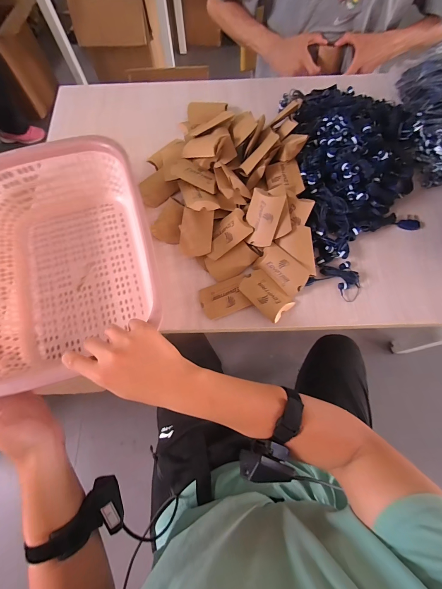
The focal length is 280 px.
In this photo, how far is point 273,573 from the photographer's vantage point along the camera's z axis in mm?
260

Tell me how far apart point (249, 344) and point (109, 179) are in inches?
34.15

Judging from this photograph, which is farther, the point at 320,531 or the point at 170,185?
the point at 170,185

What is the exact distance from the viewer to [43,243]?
1.648 ft

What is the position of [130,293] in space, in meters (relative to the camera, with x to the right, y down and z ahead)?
(-0.154, -0.001, 0.465)

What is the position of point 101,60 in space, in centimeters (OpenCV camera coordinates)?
(-56.9, -111.3, 134.8)

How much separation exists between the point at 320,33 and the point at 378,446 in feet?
2.772

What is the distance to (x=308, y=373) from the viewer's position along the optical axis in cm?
67.7

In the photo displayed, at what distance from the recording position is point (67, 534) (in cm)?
33.3

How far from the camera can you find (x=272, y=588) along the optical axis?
0.798 feet

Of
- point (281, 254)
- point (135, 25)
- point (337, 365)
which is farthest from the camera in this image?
point (135, 25)

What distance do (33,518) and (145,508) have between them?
34.6 cm

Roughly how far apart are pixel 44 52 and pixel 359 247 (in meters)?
2.089

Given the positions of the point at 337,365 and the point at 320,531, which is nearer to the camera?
the point at 320,531

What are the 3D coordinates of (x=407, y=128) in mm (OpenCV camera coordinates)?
(359, -319, 545)

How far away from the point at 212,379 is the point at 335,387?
38.7 centimetres

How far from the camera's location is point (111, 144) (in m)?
0.447

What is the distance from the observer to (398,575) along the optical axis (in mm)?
226

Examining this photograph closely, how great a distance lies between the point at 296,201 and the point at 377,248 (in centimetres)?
16.9

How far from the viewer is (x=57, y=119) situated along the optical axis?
0.608 m

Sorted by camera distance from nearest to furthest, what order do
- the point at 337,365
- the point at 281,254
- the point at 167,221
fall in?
the point at 281,254 < the point at 167,221 < the point at 337,365

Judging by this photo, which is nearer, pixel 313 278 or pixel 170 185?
pixel 313 278

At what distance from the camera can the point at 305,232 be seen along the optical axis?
0.457 meters
